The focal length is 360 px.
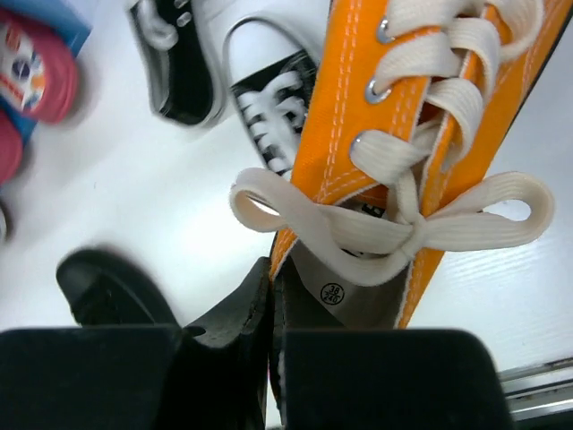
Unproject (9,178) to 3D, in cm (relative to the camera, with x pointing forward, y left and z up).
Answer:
(42.3, 33.7, 4.7)

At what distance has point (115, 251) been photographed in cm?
41.9

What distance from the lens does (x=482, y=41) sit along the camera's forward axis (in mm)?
96

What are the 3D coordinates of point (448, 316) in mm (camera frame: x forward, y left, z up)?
(314, -143, -88)

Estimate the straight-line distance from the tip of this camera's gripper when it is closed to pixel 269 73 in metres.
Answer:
0.197

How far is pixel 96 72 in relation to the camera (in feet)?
1.296

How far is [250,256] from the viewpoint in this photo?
1.200 feet

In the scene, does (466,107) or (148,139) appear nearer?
(466,107)

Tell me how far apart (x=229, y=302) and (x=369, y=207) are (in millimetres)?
55

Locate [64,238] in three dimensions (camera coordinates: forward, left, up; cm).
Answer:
(44.2, 28.3, -2.7)

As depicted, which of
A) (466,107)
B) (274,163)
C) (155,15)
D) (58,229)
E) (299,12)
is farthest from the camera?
(58,229)

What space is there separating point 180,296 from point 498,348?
0.320 meters

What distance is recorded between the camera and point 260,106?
279mm

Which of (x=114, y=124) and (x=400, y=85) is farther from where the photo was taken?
(x=114, y=124)

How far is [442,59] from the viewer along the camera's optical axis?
0.095m

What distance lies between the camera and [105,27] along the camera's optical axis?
1.261 ft

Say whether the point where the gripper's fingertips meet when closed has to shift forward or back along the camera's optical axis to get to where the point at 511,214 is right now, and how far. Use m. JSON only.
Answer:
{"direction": "forward", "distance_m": 0.131}

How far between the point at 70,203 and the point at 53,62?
0.162m

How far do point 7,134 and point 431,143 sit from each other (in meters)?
0.482

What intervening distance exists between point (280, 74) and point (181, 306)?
0.272 meters

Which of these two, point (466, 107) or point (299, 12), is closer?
point (466, 107)

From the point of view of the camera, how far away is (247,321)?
80 mm

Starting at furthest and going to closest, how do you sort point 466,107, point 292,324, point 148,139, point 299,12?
point 148,139
point 299,12
point 466,107
point 292,324

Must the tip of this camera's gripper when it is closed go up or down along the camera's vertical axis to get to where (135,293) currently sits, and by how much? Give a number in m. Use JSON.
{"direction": "down", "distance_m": 0.063}

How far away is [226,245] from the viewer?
0.373 meters

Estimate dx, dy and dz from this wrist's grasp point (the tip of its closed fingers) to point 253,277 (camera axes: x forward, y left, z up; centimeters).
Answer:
(-3.5, 0.6, 0.0)

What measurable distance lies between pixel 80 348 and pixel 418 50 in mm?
101
